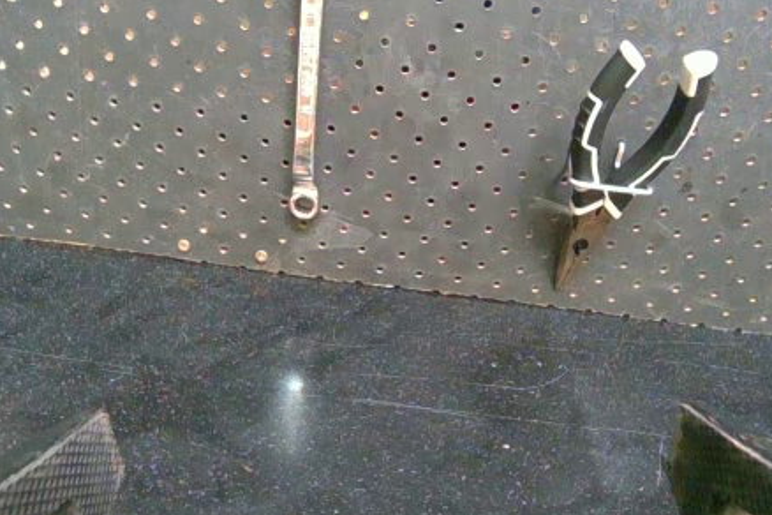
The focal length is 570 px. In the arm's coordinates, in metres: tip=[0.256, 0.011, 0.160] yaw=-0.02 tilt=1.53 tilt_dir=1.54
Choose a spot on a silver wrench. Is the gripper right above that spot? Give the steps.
Silver wrench: pixel (307, 73)
Where the gripper would land: below the picture
Gap right in the picture ≈ -0.055 m
Gap up in the picture ≈ 0.251 m
Picture right, in the arm's axes = (cos(yaw), sin(yaw)) = (cos(-0.02), sin(-0.02)) = (1.000, -0.020)
Picture up, in the arm's axes = (-sin(yaw), cos(yaw)) = (0.020, 1.000)
Move = gap right × picture right + gap up × picture up = -0.055 × (1.000, -0.020) + 0.251 × (0.020, 1.000) = (-0.050, 0.252) m
Goal = tip + move = (0.256, 0.011) + (-0.050, 0.252) = (0.206, 0.263) m
Distance to move = √((-0.050)² + 0.252²) = 0.257 m
Lined up (within 0.02 m)? 0.257 ≥ 0.02, so no
